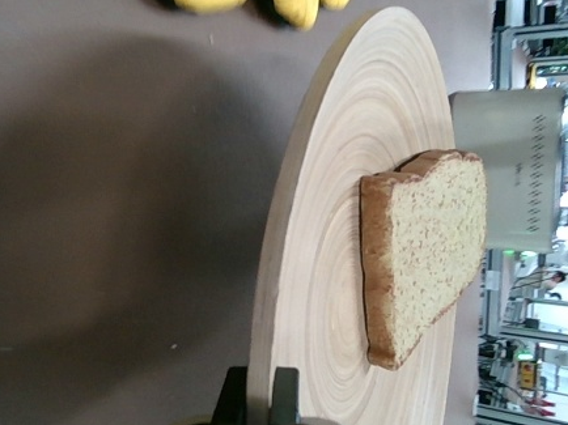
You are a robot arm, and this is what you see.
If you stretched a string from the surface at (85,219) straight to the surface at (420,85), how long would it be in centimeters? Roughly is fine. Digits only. 20
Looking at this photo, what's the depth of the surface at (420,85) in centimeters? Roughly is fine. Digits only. 30
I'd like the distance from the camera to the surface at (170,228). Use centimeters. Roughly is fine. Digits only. 25
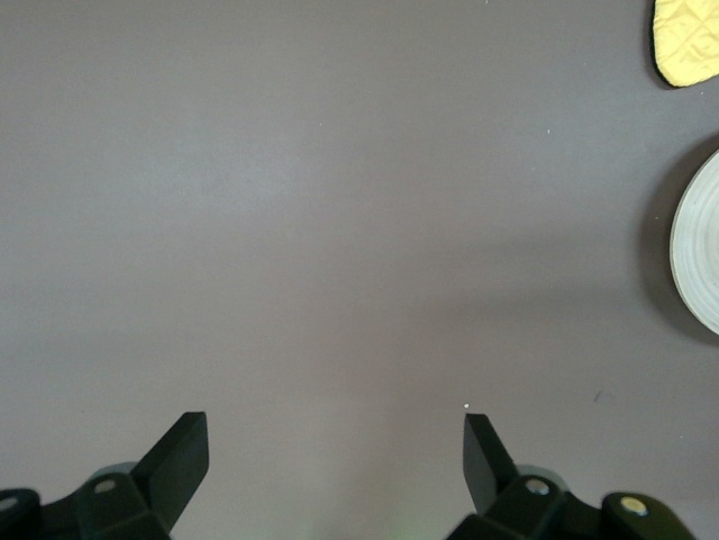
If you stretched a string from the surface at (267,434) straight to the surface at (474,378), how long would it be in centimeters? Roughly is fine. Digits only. 32
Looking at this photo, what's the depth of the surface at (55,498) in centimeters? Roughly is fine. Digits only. 68
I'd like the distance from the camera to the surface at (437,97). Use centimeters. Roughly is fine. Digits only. 56
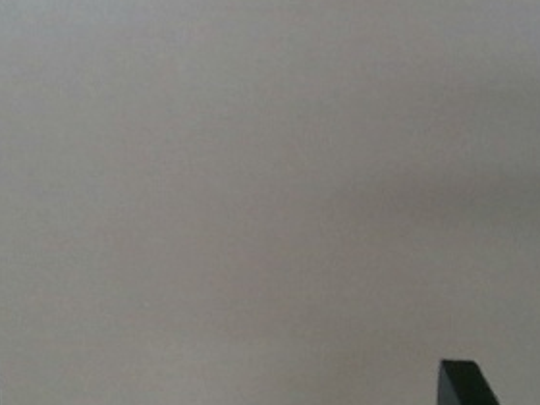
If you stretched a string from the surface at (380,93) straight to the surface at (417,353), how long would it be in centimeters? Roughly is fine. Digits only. 23
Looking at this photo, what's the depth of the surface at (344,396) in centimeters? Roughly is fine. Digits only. 69
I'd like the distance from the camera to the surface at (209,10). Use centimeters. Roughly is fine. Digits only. 60
